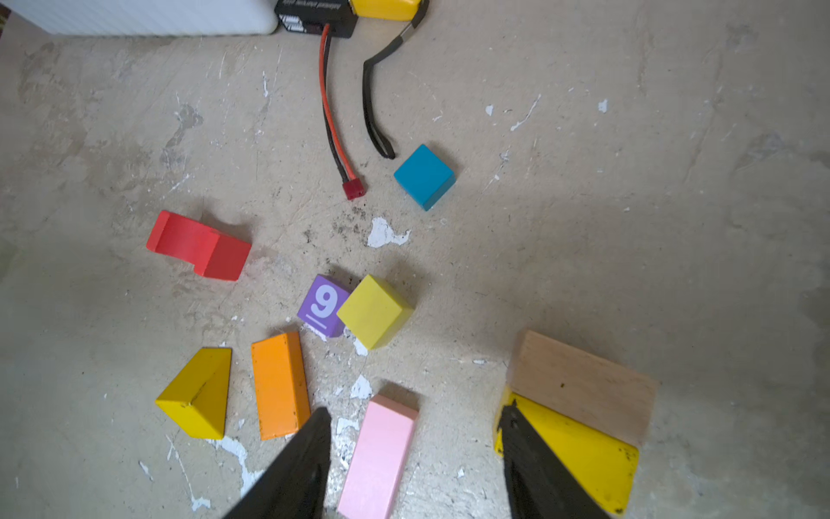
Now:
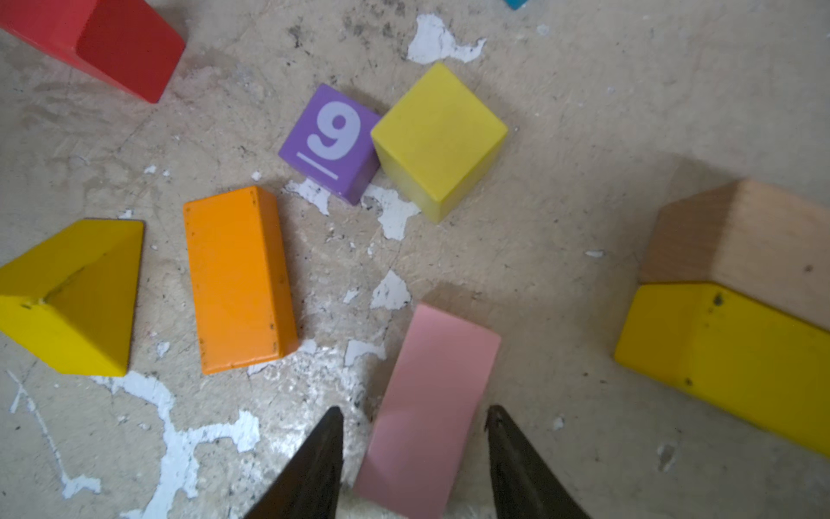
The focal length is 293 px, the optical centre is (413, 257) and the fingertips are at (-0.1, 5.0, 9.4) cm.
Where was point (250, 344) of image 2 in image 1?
[284, 423]
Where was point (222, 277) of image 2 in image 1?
[270, 385]
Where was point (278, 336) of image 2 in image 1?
[297, 418]
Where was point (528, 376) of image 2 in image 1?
[441, 442]
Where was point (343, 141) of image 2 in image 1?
[329, 307]
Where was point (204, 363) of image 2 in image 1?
[261, 434]
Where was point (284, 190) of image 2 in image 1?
[302, 327]
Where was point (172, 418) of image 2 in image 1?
[246, 464]
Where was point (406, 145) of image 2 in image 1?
[353, 320]
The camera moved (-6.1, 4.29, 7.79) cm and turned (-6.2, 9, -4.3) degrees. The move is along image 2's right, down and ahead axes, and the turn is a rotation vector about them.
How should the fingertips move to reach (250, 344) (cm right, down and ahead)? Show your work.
In image 1: (284, 423)
Lens distortion: small, but non-square pixels can throw off triangulation
Depth ≈ 9.9 cm
Right of the camera ≈ -5.5 cm
Down from the camera ≈ 2.7 cm
Offset = (right, down, depth) - fingertips = (-5.5, 2.7, 9.9) - (-0.1, 5.0, 9.4) = (-5.4, -2.3, 0.5) cm
Between the fingers? no
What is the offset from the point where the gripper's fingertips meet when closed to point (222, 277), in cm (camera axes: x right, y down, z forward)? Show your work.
In image 1: (270, 385)
Lens distortion: small, but non-square pixels can throw off triangulation
Depth ≈ 10.1 cm
Right of the camera = (x - centre x) · depth / focal length = (222 - 413) · 10.1 / 293 = -6.6 cm
Down from the camera = (y - centre y) · depth / focal length = (277 - 257) · 10.1 / 293 = 0.7 cm
Offset = (right, down, depth) - fingertips = (-6.6, 0.7, 10.1) - (-0.1, 5.0, 9.4) = (-6.5, -4.3, 0.7) cm
Between the fingers? no
